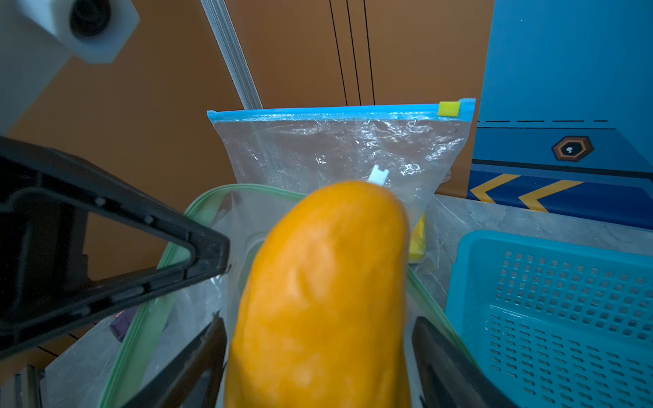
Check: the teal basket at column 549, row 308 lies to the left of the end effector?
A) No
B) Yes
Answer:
A
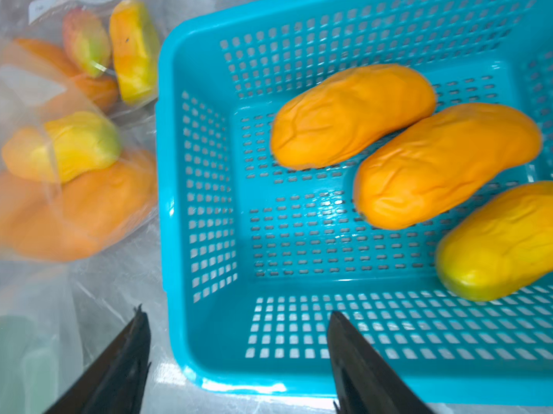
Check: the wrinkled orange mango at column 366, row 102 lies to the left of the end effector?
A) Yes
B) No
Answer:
B
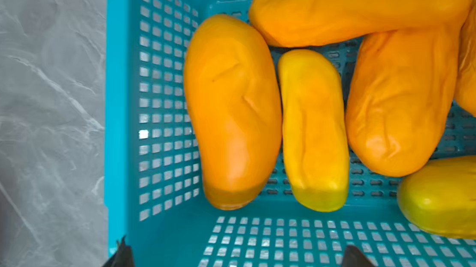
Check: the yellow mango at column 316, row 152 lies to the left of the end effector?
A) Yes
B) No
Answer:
B
